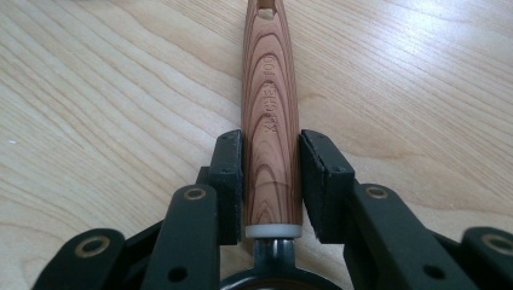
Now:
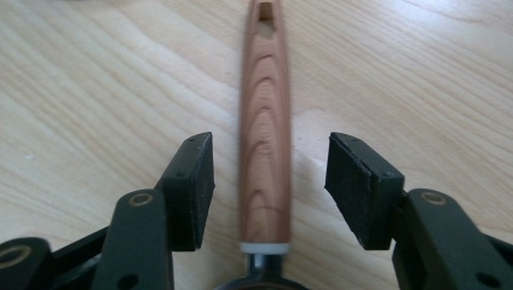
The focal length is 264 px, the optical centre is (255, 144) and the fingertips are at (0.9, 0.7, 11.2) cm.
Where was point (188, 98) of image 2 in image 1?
[186, 85]
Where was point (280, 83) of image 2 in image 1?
[284, 59]
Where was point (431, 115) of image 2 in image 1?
[434, 103]
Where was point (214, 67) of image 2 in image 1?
[214, 57]
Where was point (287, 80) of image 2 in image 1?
[291, 58]
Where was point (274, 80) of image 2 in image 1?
[277, 55]
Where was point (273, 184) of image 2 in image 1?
[280, 157]
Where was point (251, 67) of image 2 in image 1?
[252, 45]
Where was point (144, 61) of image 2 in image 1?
[144, 51]
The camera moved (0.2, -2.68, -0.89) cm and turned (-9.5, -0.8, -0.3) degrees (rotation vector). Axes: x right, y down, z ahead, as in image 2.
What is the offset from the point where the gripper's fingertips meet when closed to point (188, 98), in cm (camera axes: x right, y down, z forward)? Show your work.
Same point in image 1: (186, 85)
Lens distortion: small
With the camera's turn undone = (186, 85) rotated by (9.5, 0.8, 0.3) degrees = (187, 37)
Disparity in y = 37 − 98 = -61 px
Pixels from centre = 37 − 144 = -107 px
Depth = (focal length × move down − pixels from centre × move ahead) / disparity = (264 × (-2.68) − (-107) × (-0.89)) / (-61) = (-707.52 − 95.23) / (-61) = -802.75 / (-61) = 13.2 cm
Right of the camera = (x − centre x) × depth / focal length = (188 − 255) × 13.2 / 264 = -3.4 cm
Down from the camera = (y − centre y) × depth / focal length = (98 − 144) × 13.2 / 264 = -2.3 cm
From the fingertips = (right, down, depth) − fingertips = (-3.4, -2.3, 13.2) − (0.9, 0.7, 11.2) = (-4.3, -3.0, 2.0) cm
Between the fingers? no
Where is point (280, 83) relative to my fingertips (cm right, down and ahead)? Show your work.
Same point in image 1: (284, 59)
Lens distortion: small
With the camera's turn undone = (284, 59) rotated by (9.5, 0.8, 0.3) degrees = (291, 7)
Disparity in y = 7 − 83 = -76 px
Pixels from centre = 7 − 144 = -137 px
Depth = (focal length × move down − pixels from centre × move ahead) / disparity = (264 × (-2.68) − (-137) × (-0.89)) / (-76) = (-707.52 − 121.93) / (-76) = -829.45 / (-76) = 10.9 cm
Right of the camera = (x − centre x) × depth / focal length = (280 − 255) × 10.9 / 264 = 1.0 cm
Down from the camera = (y − centre y) × depth / focal length = (83 − 144) × 10.9 / 264 = -2.5 cm
From the fingertips = (right, down, depth) − fingertips = (1.0, -2.5, 10.9) − (0.9, 0.7, 11.2) = (0.1, -3.2, -0.3) cm
Between the fingers? no
